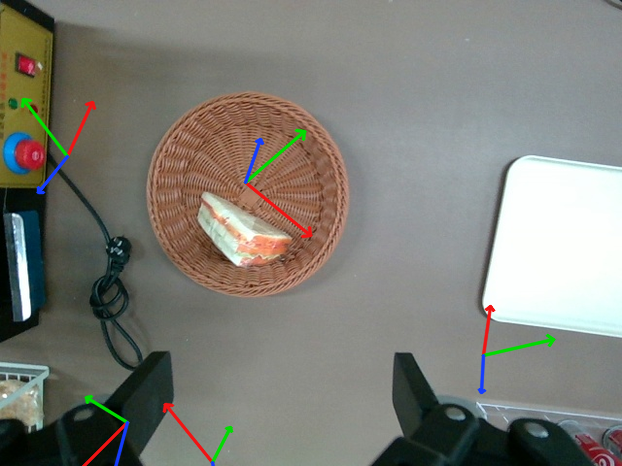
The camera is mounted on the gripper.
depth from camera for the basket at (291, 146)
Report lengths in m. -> 0.568 metres.
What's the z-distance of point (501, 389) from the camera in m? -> 0.618 metres.
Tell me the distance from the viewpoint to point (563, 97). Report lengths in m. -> 0.564 metres.
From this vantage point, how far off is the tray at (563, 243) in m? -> 0.584 metres.
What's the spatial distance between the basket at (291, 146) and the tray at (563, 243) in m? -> 0.448 metres.
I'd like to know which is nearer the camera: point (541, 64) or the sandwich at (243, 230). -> The sandwich at (243, 230).
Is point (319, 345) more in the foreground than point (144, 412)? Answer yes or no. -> No.
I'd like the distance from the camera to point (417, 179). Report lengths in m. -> 0.583 metres.
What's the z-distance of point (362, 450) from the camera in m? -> 0.638 metres.
